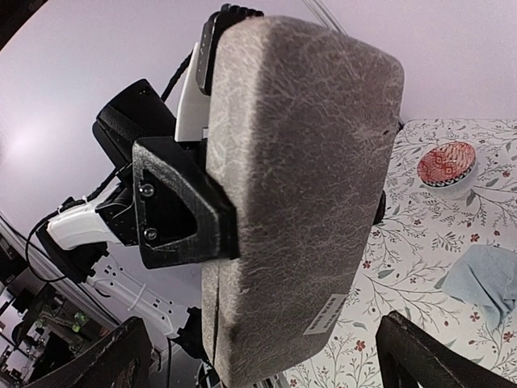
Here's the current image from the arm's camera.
Robot self-check: advance 20 centimetres in gripper direction; still short of the light blue cloth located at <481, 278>? Yes or no?
=> no
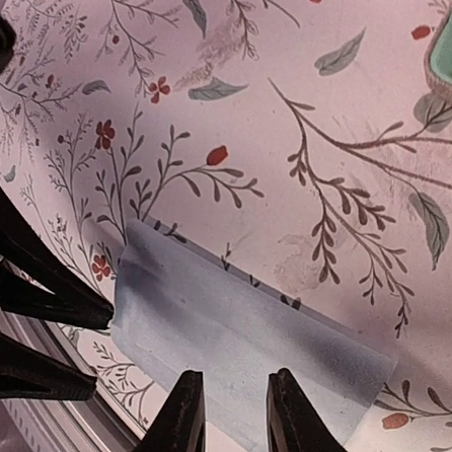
Robot self-check: advance 7.8 centimetres in gripper direction; still short of the light blue cloth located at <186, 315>? Yes or no?
=> no
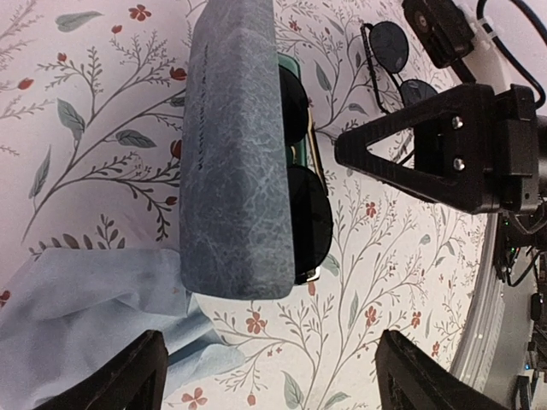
Robot self-check: advance 20 centimetres in gripper direction; still short of the floral table cover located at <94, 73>? Yes or no?
=> no
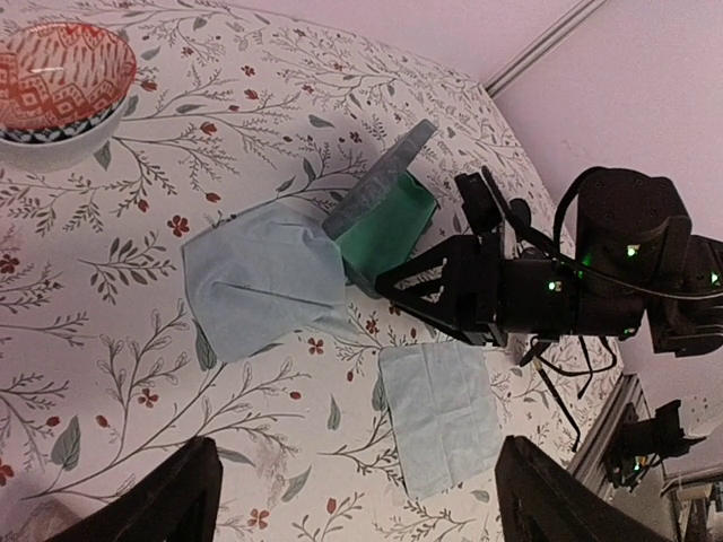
Robot self-check: advance 38 centimetres in gripper direction; still short of the light blue cloth located at <447, 434>? Yes or no?
=> no
